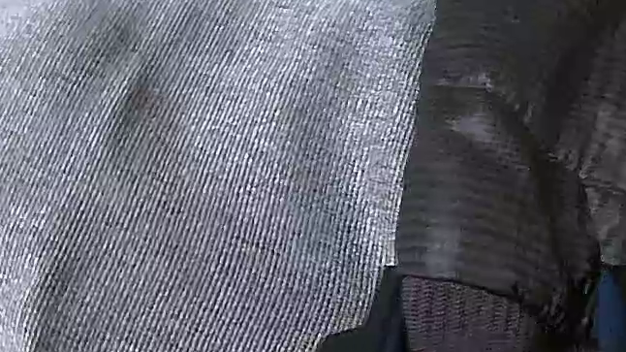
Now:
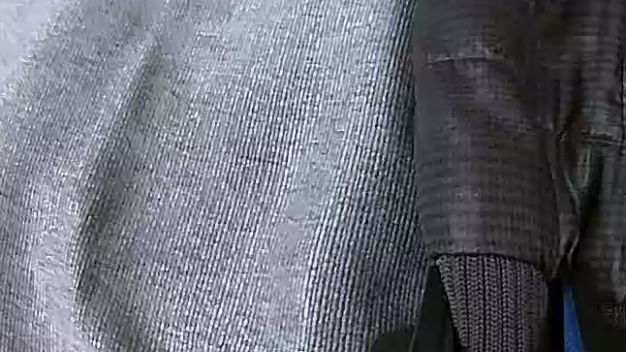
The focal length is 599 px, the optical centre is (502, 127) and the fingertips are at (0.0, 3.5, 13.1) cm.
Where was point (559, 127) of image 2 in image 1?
[585, 174]
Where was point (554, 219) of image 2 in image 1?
[556, 263]
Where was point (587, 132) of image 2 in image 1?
[614, 184]
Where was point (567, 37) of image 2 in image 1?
[602, 87]
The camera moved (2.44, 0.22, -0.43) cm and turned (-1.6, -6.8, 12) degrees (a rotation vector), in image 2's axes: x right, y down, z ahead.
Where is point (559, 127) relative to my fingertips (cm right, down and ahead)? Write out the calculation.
In image 1: (585, 174)
Lens distortion: small
Without the rotation = (585, 174) rotated by (1.6, 6.8, -12) degrees = (665, 132)
Shift in x = 665 - 559 = 106 px
Pixels from centre = 665 - 502 = 163 px
Depth = (focal length * move right - pixels from centre * move ahead) / shift = (599 * 2.44 - 163 * (-0.43)) / 106 = (1461.56 - (-70.09)) / 106 = 1531.65 / 106 = 14.4 cm
Right of the camera = (x - centre x) * depth / focal length = (559 - 502) * 14.4 / 599 = 1.4 cm
Down from the camera = (y - centre y) * depth / focal length = (127 - 127) * 14.4 / 599 = 0.0 cm
From the fingertips = (right, down, depth) - fingertips = (1.4, 0.0, 14.4) - (0.0, 3.5, 13.1) = (1.4, -3.5, 1.3) cm
Between the fingers? no
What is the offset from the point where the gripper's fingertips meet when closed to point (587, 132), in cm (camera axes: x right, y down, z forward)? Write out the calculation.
In image 1: (614, 184)
Lens distortion: small
Without the rotation = (614, 184) rotated by (1.6, 6.8, -12) degrees = (697, 136)
Shift in x = 697 - 587 = 110 px
Pixels from centre = 697 - 502 = 195 px
Depth = (focal length * move right - pixels from centre * move ahead) / shift = (599 * 2.44 - 195 * (-0.43)) / 110 = (1461.56 - (-83.85)) / 110 = 1545.41 / 110 = 14.0 cm
Right of the camera = (x - centre x) * depth / focal length = (587 - 502) * 14.0 / 599 = 2.0 cm
Down from the camera = (y - centre y) * depth / focal length = (132 - 127) * 14.0 / 599 = 0.1 cm
From the fingertips = (right, down, depth) - fingertips = (2.0, 0.1, 14.0) - (0.0, 3.5, 13.1) = (2.0, -3.4, 0.9) cm
Between the fingers? no
